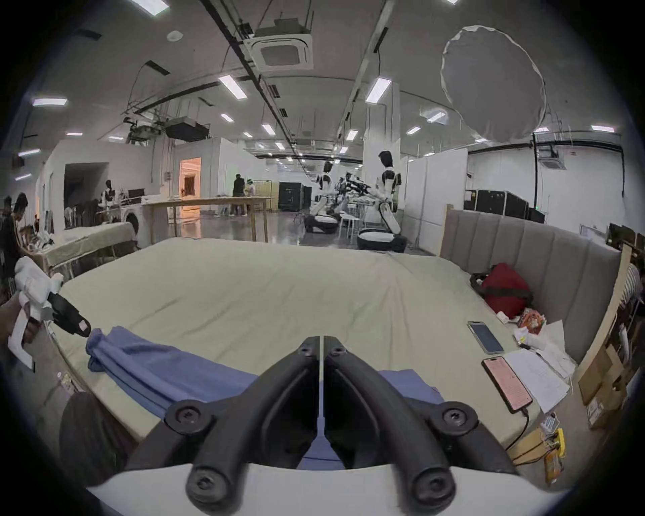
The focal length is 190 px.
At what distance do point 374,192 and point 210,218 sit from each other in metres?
5.793

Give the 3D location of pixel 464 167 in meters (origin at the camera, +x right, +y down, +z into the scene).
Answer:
(1.972, -1.259, 1.984)

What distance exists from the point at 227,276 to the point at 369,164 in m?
5.891

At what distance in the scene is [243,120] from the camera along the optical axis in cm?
612.5

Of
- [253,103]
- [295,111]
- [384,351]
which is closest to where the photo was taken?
[384,351]

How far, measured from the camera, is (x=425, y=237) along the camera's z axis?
9.996ft

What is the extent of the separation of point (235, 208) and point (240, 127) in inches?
147.25

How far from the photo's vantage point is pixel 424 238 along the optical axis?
3.064 meters

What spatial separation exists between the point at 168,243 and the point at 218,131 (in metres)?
8.042

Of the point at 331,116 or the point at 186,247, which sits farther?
the point at 331,116

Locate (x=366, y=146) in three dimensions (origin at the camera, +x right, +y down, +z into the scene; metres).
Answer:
(1.400, -3.559, 5.307)

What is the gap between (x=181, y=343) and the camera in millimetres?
300

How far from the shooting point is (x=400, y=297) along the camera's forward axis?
23.55 inches

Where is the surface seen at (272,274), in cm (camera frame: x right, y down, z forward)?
(-19.3, 6.2, 71.0)

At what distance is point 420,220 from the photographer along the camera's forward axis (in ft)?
10.425

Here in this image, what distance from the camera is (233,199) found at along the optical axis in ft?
5.857

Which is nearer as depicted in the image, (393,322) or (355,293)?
(393,322)

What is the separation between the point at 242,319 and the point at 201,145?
7.945 meters

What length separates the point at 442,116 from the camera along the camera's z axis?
5.077 m

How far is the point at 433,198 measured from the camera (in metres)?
2.748

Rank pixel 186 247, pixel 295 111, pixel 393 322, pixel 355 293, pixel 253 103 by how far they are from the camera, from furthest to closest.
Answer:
1. pixel 295 111
2. pixel 253 103
3. pixel 186 247
4. pixel 355 293
5. pixel 393 322

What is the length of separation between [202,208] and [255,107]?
4470 mm

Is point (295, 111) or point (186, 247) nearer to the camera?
point (186, 247)
